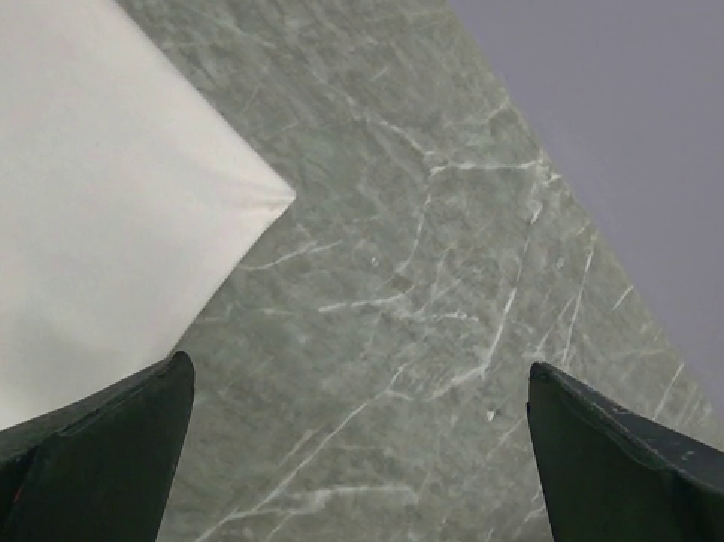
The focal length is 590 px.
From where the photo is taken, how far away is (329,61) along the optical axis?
1.543ft

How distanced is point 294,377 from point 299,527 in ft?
0.327

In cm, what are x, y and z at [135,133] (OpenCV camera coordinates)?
(-12.6, -7.6, 33.2)

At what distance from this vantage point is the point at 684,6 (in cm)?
48.1

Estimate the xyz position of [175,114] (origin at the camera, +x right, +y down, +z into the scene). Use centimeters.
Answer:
(-10.8, -9.1, 34.8)

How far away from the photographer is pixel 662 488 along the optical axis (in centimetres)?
7.5

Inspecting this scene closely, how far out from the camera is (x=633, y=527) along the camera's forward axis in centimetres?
8.3

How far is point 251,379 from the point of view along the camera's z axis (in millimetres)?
380

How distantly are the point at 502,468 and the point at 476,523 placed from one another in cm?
5.5

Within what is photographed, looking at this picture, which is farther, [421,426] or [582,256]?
[582,256]

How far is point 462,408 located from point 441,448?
41mm

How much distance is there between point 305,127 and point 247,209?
112 millimetres

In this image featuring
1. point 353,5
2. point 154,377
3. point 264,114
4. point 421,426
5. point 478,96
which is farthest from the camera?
point 478,96

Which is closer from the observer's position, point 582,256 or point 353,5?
point 353,5

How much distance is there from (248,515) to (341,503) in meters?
0.071

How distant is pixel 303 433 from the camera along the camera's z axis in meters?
0.395

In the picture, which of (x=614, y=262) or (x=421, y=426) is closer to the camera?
(x=421, y=426)

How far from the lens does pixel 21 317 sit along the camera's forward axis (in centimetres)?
28.1

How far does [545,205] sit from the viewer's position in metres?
0.618

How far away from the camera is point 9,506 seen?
7.7 cm

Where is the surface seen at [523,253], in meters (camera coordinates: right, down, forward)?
(0.161, -0.018, 0.580)

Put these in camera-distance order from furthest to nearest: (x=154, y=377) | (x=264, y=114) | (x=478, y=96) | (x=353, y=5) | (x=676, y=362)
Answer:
(x=676, y=362) → (x=478, y=96) → (x=353, y=5) → (x=264, y=114) → (x=154, y=377)
